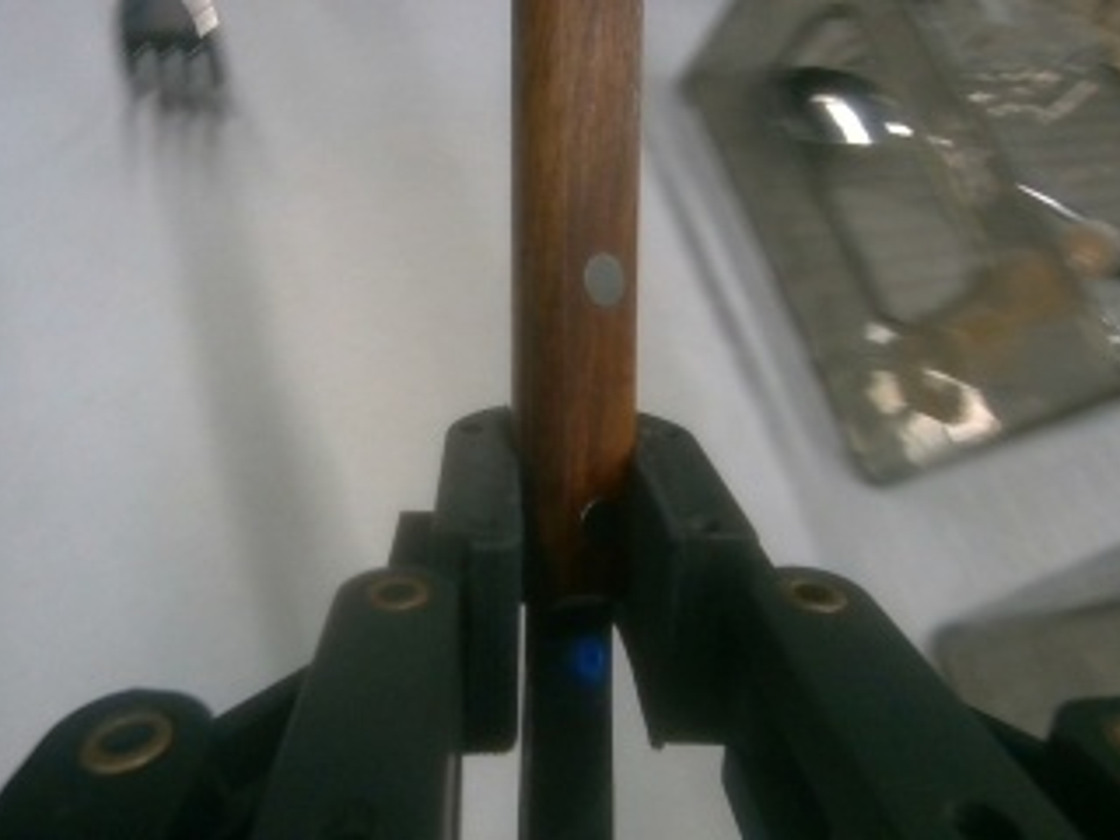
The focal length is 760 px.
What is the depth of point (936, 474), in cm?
22.8
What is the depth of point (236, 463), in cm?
16.4
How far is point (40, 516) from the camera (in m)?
0.148
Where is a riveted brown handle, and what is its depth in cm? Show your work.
Pixel: (575, 36)
Endpoints: (516, 300), (635, 300)
Size in pixels = 635 - 516 = 119 px
Actual size ~ 1.3 cm
Distance = focal length * actual size / size in pixels = 760 * 1.3 / 119 = 8.3 cm
